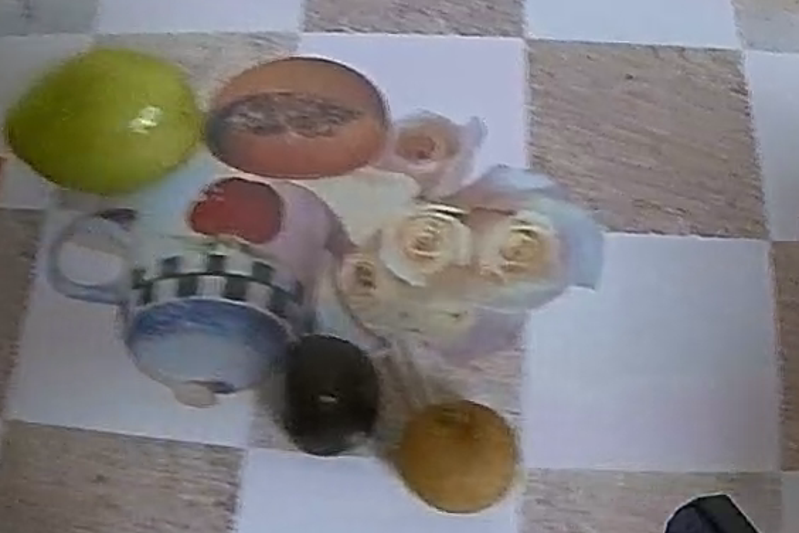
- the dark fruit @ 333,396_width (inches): 0.9
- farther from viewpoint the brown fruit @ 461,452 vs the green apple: green apple
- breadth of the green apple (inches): 1.9
